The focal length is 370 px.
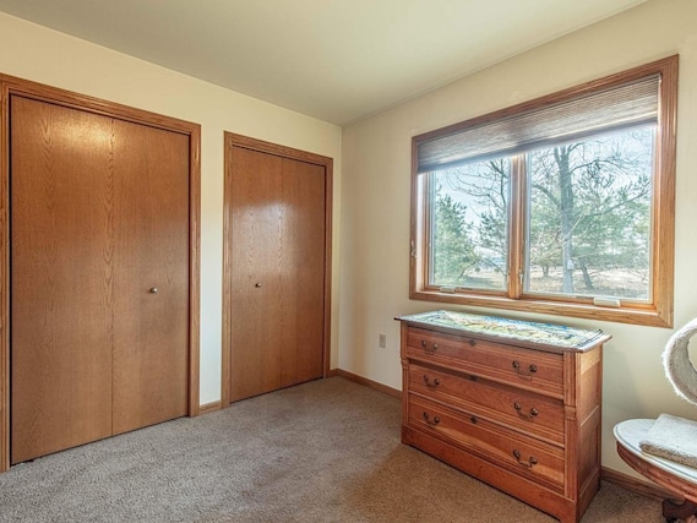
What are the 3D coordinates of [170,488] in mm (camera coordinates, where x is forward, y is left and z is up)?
(1907, 913, -1167)

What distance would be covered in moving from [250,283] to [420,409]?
1.69 m

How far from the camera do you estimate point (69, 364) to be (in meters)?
2.28

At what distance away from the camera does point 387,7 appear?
6.20ft

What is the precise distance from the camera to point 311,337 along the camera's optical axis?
351 cm

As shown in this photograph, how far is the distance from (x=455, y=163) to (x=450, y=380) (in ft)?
5.05

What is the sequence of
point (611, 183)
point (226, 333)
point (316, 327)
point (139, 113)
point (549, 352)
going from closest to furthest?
point (549, 352), point (611, 183), point (139, 113), point (226, 333), point (316, 327)

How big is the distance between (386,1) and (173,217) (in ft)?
6.35

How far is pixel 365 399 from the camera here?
10.0 feet

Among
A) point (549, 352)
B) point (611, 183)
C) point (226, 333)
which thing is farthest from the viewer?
point (226, 333)

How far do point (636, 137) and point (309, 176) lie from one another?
2.44 metres

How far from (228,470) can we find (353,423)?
91cm

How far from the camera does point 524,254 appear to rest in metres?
2.36

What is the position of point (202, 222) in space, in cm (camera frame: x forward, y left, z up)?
(279, 110, 30)

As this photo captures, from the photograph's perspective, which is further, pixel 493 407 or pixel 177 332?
pixel 177 332

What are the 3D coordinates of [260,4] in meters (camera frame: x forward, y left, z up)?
(1.89, 0.45, 1.32)

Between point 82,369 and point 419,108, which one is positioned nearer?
point 82,369

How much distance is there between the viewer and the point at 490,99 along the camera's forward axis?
244 centimetres

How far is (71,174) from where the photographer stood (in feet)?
7.42

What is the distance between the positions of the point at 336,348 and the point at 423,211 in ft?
5.39

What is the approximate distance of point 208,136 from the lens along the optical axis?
2.81 m

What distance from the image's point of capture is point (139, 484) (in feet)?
6.36

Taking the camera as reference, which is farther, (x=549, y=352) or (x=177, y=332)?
(x=177, y=332)
